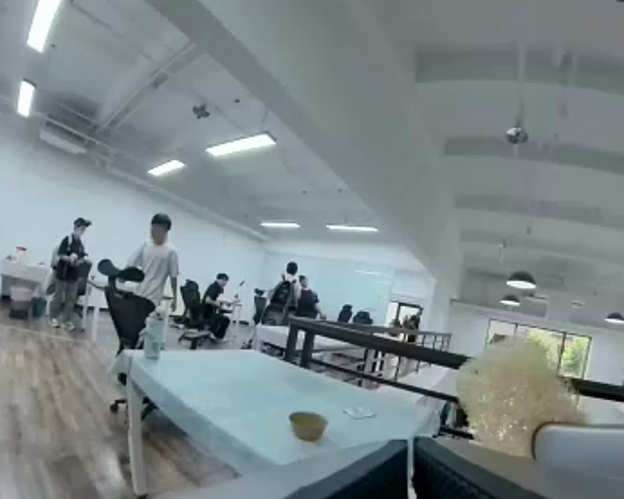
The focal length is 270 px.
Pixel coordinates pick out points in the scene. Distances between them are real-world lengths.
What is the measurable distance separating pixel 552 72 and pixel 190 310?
230.10 inches

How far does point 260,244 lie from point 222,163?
7.855 feet

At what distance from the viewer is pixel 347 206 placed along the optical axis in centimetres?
602.4

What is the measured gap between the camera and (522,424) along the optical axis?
0.314 ft

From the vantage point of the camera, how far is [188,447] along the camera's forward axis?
1.625 m

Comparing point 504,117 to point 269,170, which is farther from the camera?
point 269,170

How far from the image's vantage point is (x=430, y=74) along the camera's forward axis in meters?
2.423

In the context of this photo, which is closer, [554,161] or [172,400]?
[172,400]

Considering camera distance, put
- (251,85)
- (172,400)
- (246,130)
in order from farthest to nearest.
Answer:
(246,130), (251,85), (172,400)

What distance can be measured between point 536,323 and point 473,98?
17.720 ft

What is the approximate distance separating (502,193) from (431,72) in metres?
2.737

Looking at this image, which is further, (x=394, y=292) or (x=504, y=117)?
(x=394, y=292)

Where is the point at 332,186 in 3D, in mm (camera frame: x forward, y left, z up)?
(5370, -368, 1213)

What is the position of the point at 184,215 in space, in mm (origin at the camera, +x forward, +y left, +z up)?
(5928, 2652, 754)

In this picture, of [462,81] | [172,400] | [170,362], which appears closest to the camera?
[172,400]

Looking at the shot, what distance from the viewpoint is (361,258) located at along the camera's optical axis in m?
6.274

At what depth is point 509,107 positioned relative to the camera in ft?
8.059

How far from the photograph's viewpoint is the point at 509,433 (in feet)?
0.325

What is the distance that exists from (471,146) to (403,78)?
1.638 meters

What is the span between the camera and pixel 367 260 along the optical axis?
6207 millimetres

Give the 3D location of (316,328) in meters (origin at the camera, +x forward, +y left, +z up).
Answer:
(1.667, -0.014, -0.486)

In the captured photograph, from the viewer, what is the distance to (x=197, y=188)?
5944mm

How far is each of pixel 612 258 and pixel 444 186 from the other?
13.349ft
